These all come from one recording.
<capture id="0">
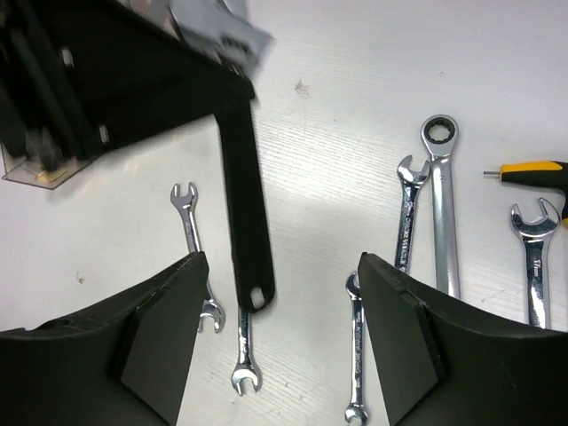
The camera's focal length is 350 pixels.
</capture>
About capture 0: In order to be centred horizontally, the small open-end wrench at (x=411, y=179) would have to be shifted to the left.
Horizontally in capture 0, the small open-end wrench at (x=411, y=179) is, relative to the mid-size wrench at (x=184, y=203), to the right.
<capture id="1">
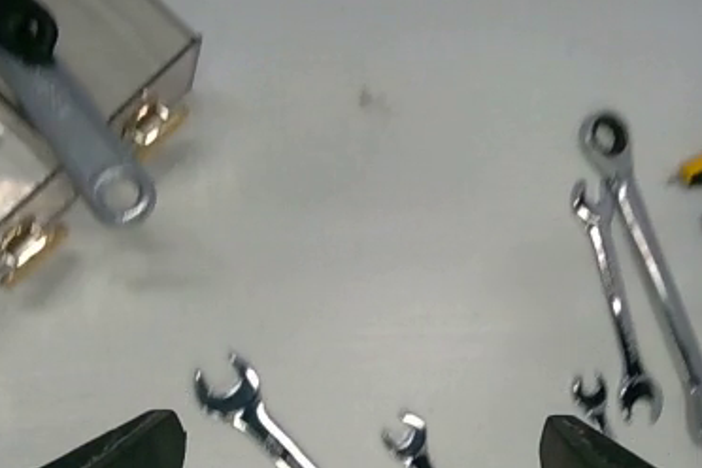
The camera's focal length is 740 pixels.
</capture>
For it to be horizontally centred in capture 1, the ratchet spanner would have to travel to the right.
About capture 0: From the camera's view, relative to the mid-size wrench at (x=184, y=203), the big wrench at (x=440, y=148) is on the right.
